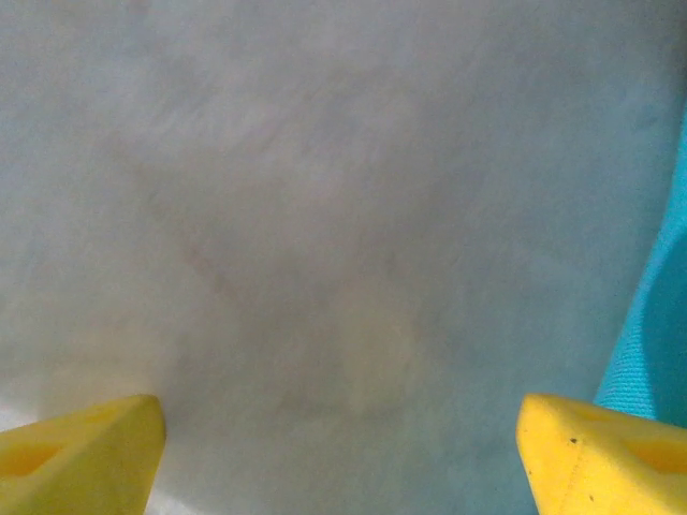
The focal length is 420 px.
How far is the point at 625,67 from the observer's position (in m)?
0.116

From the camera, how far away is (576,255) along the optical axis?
12.1 centimetres

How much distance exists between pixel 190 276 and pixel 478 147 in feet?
0.252

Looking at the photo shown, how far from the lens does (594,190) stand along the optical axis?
0.392 ft

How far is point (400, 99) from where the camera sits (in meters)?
0.100

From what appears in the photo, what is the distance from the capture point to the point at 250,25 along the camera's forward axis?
8.8 centimetres

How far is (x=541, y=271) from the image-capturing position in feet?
0.388

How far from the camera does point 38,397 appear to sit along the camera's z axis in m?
0.087

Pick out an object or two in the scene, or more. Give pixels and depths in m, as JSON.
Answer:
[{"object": "turquoise shell", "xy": [657, 322], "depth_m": 0.123}]

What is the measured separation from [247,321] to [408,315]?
0.041 metres

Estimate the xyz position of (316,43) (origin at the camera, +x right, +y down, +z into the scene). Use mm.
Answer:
(-5, -48, 93)

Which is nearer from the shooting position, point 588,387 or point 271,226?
point 271,226

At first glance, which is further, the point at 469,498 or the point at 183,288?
the point at 469,498

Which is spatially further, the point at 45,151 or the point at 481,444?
the point at 481,444

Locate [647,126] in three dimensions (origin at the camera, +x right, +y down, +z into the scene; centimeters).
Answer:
(9.1, -3.9, 12.2)

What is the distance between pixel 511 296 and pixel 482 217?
2.5 centimetres

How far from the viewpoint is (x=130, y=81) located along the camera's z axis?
8.4cm

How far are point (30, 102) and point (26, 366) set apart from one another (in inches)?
2.07
